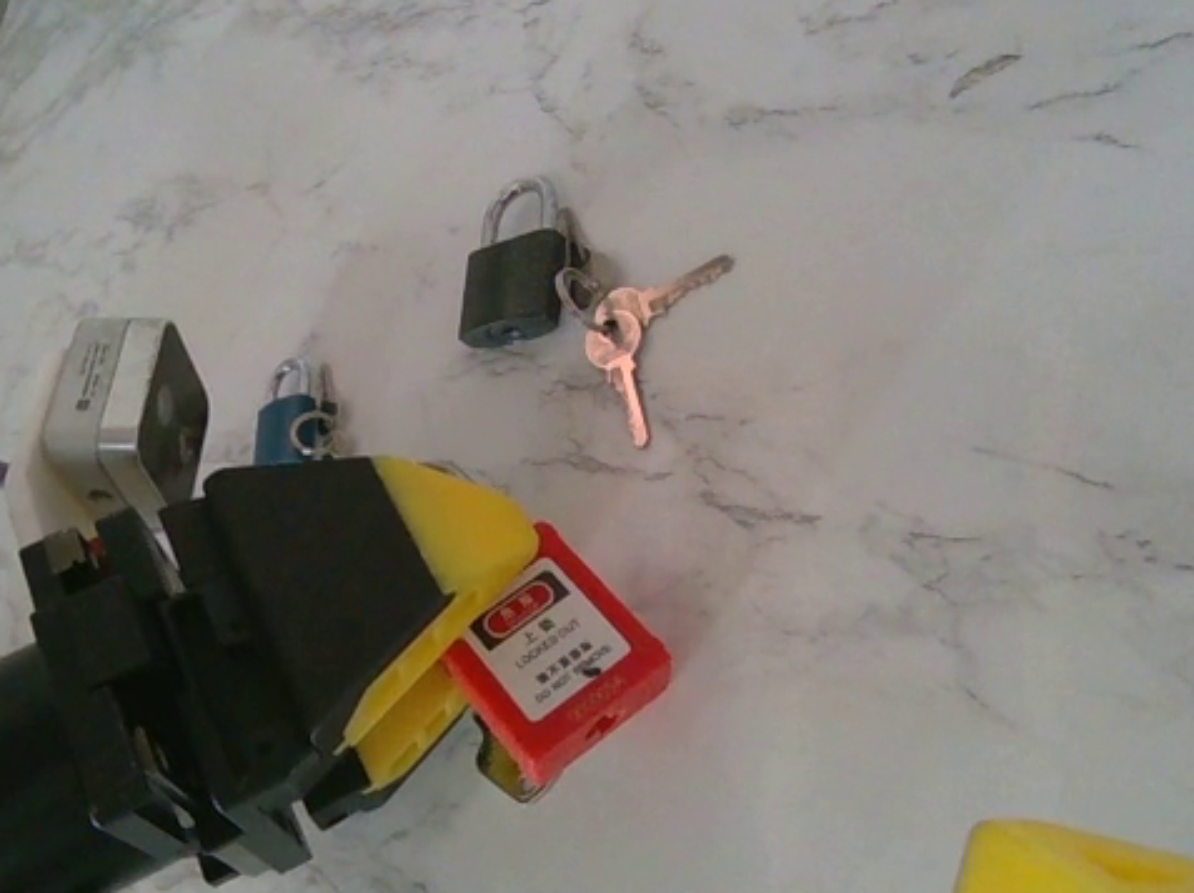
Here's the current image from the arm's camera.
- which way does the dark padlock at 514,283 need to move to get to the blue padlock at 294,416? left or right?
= left
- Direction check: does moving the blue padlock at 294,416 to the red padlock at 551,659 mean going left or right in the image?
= right
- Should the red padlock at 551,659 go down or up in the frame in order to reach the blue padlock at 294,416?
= up
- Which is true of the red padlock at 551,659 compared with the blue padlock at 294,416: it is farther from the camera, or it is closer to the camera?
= closer
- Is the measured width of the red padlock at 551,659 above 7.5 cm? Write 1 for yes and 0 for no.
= 0
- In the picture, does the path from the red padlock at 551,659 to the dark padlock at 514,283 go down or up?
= up
